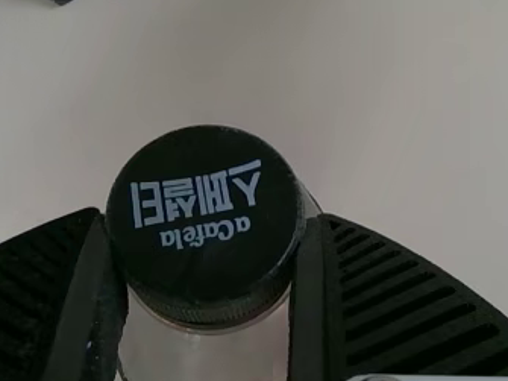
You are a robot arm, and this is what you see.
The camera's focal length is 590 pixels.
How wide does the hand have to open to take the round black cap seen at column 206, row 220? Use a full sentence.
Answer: For the round black cap seen at column 206, row 220, the width is 38 mm.
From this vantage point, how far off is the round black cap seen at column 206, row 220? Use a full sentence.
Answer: The estimated depth of the round black cap seen at column 206, row 220 from the camera is 116 mm.
